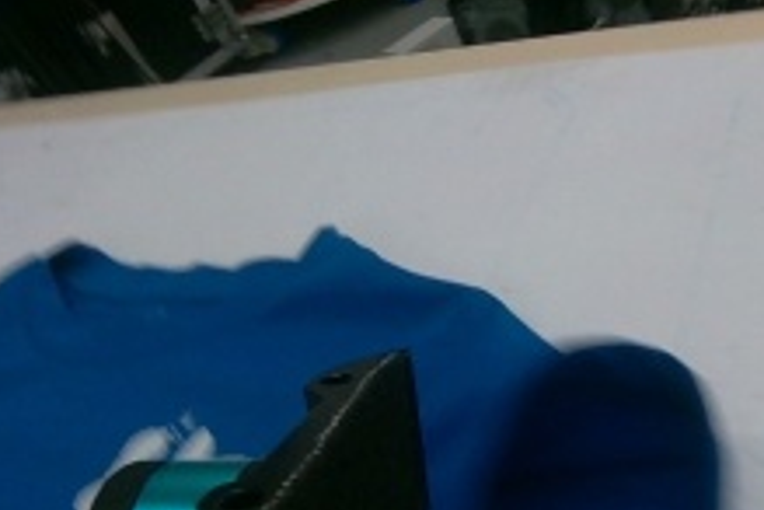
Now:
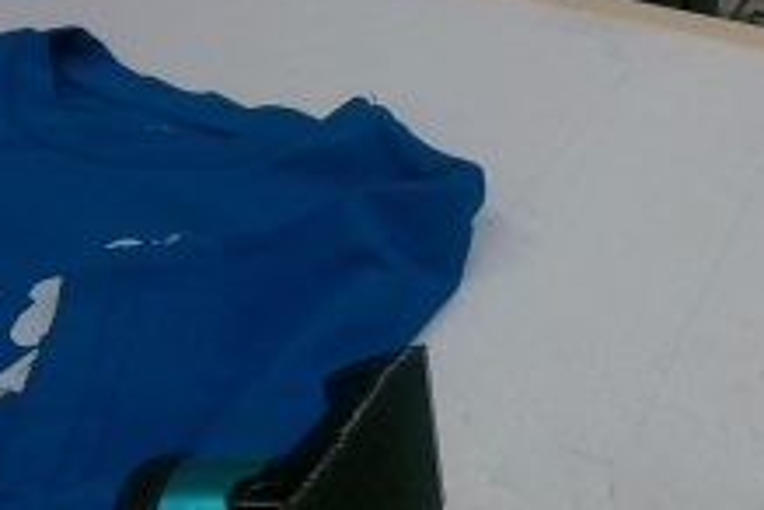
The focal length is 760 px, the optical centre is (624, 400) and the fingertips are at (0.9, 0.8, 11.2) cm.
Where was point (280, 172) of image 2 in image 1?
[271, 323]
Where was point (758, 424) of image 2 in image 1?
[762, 453]
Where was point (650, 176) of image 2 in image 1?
[614, 219]
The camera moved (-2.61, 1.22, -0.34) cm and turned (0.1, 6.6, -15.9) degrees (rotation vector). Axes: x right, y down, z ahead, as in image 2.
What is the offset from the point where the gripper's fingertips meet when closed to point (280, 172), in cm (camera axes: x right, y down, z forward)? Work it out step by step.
Match in image 1: (271, 323)
Lens distortion: small
With the camera's turn undone = (271, 323) rotated by (-0.1, -6.6, 15.9) degrees = (197, 208)
Disparity in x = 197 − 280 = -83 px
Pixels from centre = 197 − 624 = -427 px
Depth = (focal length × move right − pixels from centre × move ahead) / disparity = (760 × (-2.61) − (-427) × (-0.34)) / (-83) = (-1983.6 − 145.18) / (-83) = -2128.78 / (-83) = 25.6 cm
Right of the camera = (x − centre x) × depth / focal length = (280 − 624) × 25.6 / 760 = -11.6 cm
Down from the camera = (y − centre y) × depth / focal length = (172 − 400) × 25.6 / 760 = -7.7 cm
Offset = (right, down, depth) − fingertips = (-11.6, -7.7, 25.6) − (0.9, 0.8, 11.2) = (-12.5, -8.5, 14.4) cm
Between the fingers? no
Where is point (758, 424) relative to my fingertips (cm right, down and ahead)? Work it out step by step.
Match in image 1: (762, 453)
Lens distortion: small
With the camera's turn undone = (762, 453) rotated by (-0.1, -6.6, 15.9) degrees = (655, 477)
Disparity in x = 655 − 758 = -103 px
Pixels from centre = 655 − 624 = 31 px
Depth = (focal length × move right − pixels from centre × move ahead) / disparity = (760 × (-2.61) − 31 × (-0.34)) / (-103) = (-1983.6 − (-10.54)) / (-103) = -1973.06 / (-103) = 19.2 cm
Right of the camera = (x − centre x) × depth / focal length = (758 − 624) × 19.2 / 760 = 3.4 cm
Down from the camera = (y − centre y) × depth / focal length = (424 − 400) × 19.2 / 760 = 0.6 cm
Offset = (right, down, depth) − fingertips = (3.4, 0.6, 19.2) − (0.9, 0.8, 11.2) = (2.5, -0.2, 8.0) cm
Between the fingers? no
